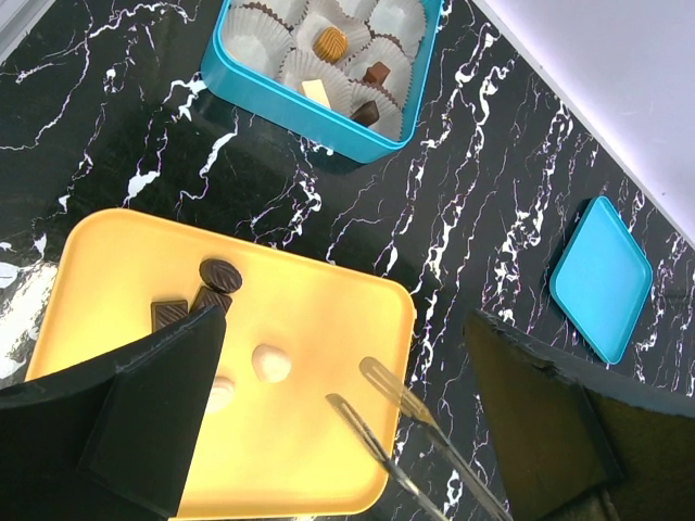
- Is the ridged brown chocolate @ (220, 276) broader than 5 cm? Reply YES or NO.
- NO.
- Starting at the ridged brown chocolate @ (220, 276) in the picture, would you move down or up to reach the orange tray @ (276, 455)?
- Down.
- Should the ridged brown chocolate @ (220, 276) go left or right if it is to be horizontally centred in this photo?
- Right.
